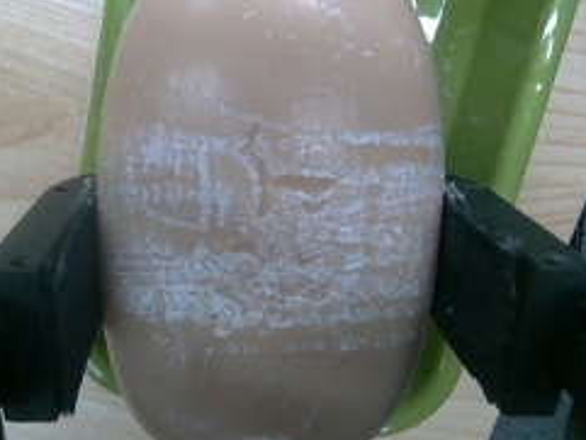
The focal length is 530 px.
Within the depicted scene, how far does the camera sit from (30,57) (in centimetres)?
13.2

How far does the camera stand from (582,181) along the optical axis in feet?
0.53

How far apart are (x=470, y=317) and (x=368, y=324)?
0.67 inches

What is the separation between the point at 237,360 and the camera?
0.08m

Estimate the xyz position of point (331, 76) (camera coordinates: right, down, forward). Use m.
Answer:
(0.005, -0.019, 0.070)

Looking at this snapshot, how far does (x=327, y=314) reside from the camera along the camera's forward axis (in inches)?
3.08

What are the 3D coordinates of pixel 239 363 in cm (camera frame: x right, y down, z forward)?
(-0.8, 2.1, 7.8)

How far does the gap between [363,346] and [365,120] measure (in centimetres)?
3.4

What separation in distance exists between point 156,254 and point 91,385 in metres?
0.10

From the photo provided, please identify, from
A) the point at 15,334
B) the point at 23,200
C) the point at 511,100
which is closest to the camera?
the point at 15,334

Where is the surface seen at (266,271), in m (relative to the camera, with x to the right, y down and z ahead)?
(-0.004, 0.007, 0.073)

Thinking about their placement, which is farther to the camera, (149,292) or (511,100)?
(511,100)

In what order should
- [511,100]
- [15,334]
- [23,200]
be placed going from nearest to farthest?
[15,334] < [511,100] < [23,200]

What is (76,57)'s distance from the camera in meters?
0.13

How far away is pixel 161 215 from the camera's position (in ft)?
0.23

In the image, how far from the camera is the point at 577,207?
0.532ft

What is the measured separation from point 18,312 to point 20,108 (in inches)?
3.59

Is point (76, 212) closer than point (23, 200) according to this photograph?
Yes

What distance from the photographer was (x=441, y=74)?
0.14 meters

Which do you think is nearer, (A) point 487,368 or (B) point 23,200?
(A) point 487,368

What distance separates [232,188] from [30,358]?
34 millimetres

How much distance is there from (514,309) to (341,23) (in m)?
0.05

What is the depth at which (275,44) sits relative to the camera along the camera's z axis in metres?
0.07
